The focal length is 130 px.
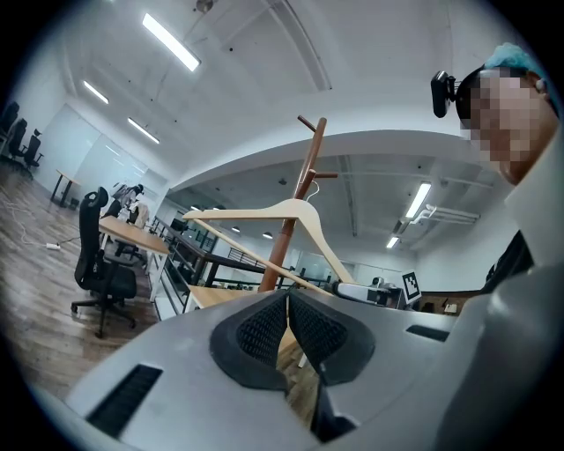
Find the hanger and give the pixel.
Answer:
(300, 211)

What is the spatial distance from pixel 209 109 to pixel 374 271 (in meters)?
7.356

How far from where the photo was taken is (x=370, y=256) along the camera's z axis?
488.8 cm

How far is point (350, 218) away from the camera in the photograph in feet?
13.877

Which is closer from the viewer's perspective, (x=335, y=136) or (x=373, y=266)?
(x=335, y=136)

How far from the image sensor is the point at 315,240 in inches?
10.19

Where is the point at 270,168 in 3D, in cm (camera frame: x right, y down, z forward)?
(-32.1, -146.5, 330.3)

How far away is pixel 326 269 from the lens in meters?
5.480

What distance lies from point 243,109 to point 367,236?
5.968 metres

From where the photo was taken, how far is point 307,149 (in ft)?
3.479

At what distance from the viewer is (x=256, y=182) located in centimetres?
412.9

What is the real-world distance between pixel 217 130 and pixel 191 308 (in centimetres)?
359.9

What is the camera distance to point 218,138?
2.876 metres

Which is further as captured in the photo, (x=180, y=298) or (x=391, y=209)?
(x=391, y=209)

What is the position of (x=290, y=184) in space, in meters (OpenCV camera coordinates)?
(0.201, -1.152, 3.698)

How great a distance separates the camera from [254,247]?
5.818 m

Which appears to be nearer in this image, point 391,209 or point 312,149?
point 312,149

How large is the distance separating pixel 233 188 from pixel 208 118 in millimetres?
2814
